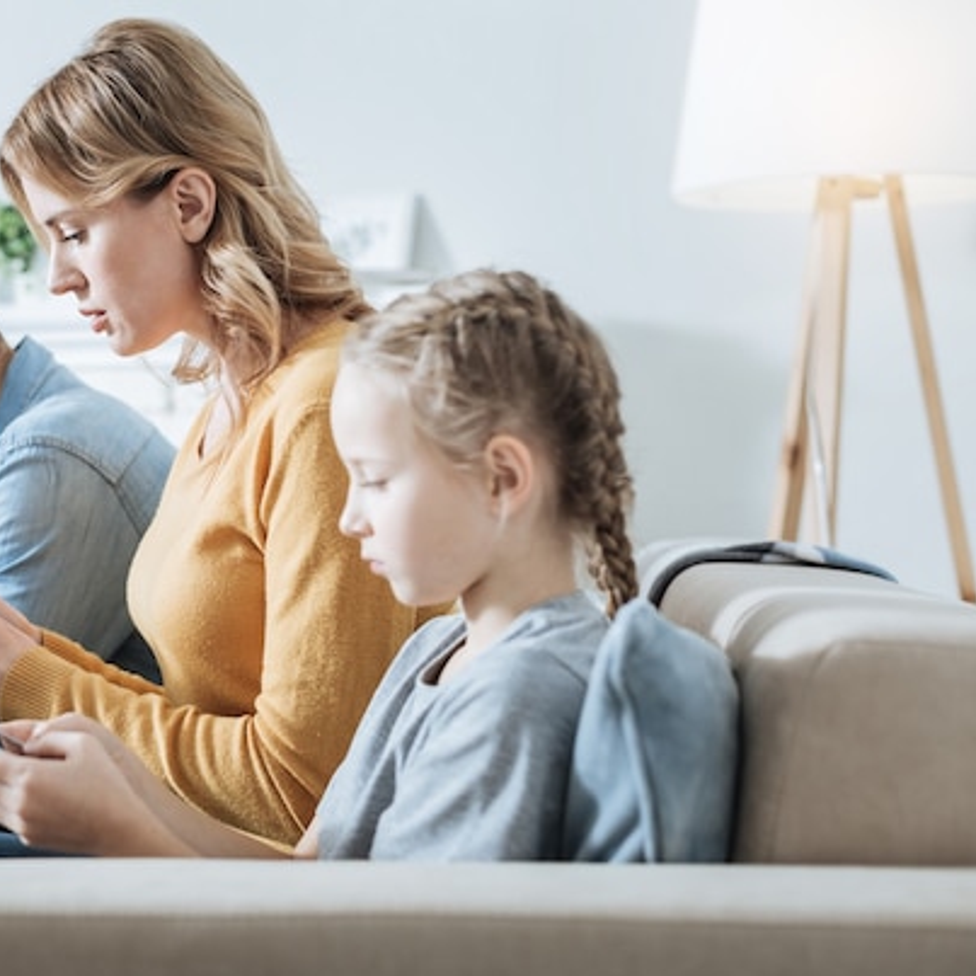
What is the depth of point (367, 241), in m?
3.54
